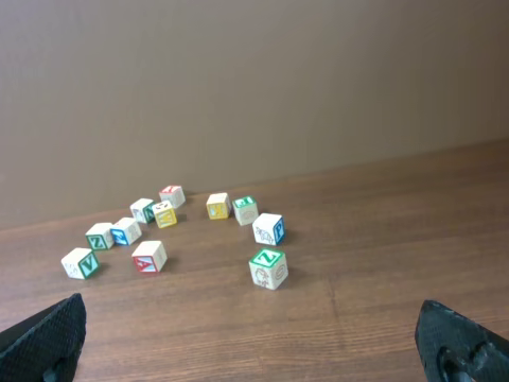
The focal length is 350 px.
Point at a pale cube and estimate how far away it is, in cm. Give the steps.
Position in the image: (267, 263)
Opposite edges: (268, 249), (268, 288)
Span in pixels = 288 − 249 = 39 px
True span ≈ 4.1 cm
Depth = focal length × true span ÷ span in pixels = 350 × 4.1 ÷ 39 = 36.8 cm
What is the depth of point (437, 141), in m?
0.619
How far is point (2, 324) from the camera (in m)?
0.406
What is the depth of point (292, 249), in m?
0.438
